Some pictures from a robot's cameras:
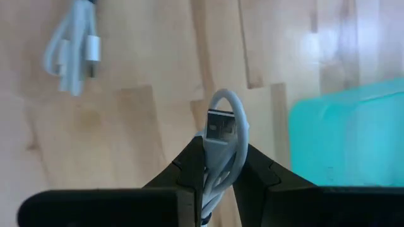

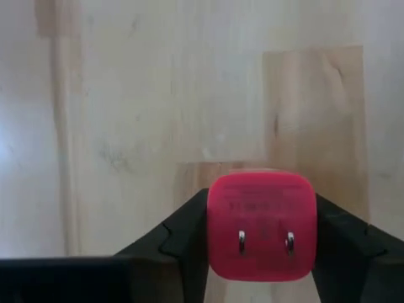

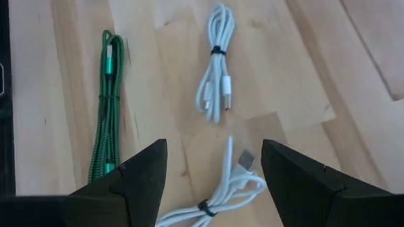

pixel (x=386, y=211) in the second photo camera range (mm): 114
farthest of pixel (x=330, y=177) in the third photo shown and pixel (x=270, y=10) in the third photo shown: pixel (x=270, y=10) in the third photo shown
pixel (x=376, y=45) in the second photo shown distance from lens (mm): 116
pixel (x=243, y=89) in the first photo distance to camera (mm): 195
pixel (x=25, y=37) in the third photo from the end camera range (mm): 139
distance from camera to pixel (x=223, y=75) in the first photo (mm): 187
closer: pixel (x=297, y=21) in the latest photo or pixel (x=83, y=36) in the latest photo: pixel (x=297, y=21) in the latest photo
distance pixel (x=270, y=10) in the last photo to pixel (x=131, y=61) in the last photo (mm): 149
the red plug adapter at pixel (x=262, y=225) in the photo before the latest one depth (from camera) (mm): 83
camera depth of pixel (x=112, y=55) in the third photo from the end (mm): 157
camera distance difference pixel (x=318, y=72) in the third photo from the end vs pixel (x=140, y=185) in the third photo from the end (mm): 40
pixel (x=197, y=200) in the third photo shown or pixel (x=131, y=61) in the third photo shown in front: pixel (x=197, y=200) in the third photo shown
